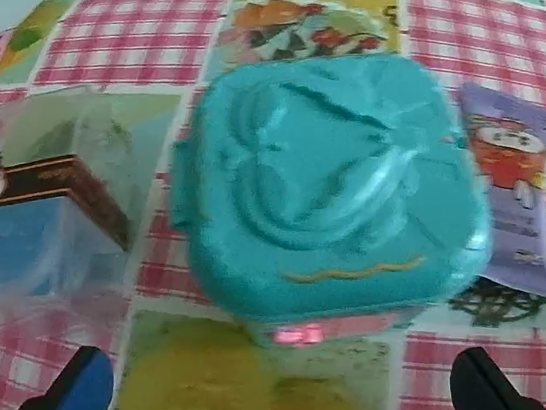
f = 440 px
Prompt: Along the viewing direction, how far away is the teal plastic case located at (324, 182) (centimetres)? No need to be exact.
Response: 11 cm.

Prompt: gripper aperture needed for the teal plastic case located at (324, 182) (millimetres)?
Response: 86 mm.

